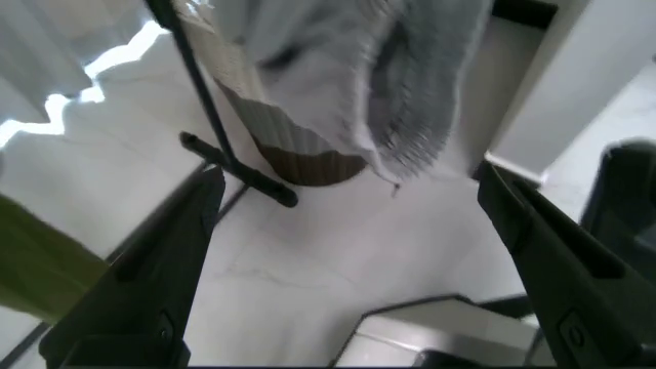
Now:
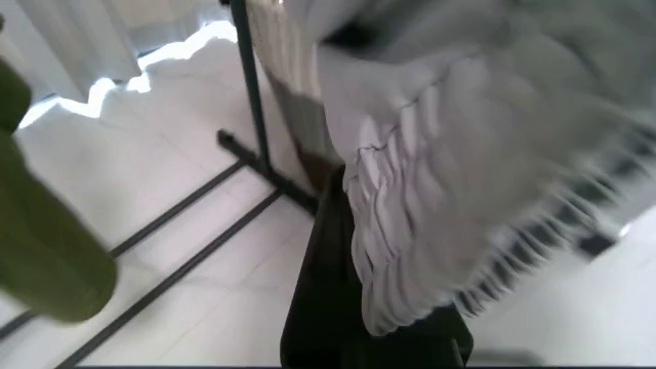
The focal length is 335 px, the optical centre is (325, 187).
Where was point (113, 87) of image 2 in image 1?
[67, 102]
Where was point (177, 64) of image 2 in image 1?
[126, 68]
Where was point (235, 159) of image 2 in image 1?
[202, 158]
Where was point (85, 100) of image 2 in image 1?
[46, 120]
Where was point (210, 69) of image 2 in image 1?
[161, 68]
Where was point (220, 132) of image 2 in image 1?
[183, 135]
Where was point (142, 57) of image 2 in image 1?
[89, 65]
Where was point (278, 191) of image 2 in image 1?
[245, 185]
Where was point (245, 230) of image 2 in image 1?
[222, 222]
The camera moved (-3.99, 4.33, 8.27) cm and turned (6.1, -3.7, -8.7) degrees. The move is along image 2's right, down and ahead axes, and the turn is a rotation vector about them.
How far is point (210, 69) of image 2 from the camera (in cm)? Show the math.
In image 1: (161, 68)
Lens distortion: small
Without the rotation = (161, 68) rotated by (-6.1, 3.7, 8.7) degrees = (208, 89)
Shift in y = 89 - 69 = 20 px
Pixels from centre = 89 - 187 = -98 px
Depth = (focal length * move down - pixels from centre * move ahead) / shift = (335 * 4.33 - (-98) * 8.27) / 20 = (1450.55 - (-810.46)) / 20 = 2261.01 / 20 = 113.1 cm
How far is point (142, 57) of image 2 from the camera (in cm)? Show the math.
In image 1: (89, 65)
Lens distortion: small
Without the rotation = (89, 65) rotated by (-6.1, 3.7, 8.7) degrees = (144, 78)
Shift in y = 78 - 57 = 21 px
Pixels from centre = 78 - 187 = -109 px
Depth = (focal length * move down - pixels from centre * move ahead) / shift = (335 * 4.33 - (-109) * 8.27) / 21 = (1450.55 - (-901.43)) / 21 = 2351.98 / 21 = 112.0 cm
